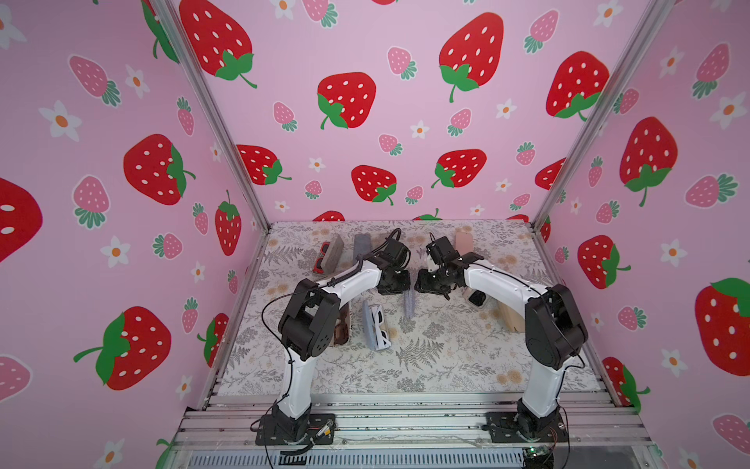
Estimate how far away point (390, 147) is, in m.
1.004
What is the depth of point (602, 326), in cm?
90.5
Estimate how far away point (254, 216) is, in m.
1.194
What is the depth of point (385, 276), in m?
0.722
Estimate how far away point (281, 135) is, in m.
0.955
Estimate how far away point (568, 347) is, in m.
0.511
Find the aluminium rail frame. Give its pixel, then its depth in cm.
(370, 431), 76.5 cm
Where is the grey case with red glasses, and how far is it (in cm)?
(331, 254), 104.4 cm
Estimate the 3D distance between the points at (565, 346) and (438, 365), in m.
0.429
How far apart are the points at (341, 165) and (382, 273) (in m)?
0.536
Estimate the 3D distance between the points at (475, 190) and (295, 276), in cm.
78.4
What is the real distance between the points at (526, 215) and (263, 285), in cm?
111.7
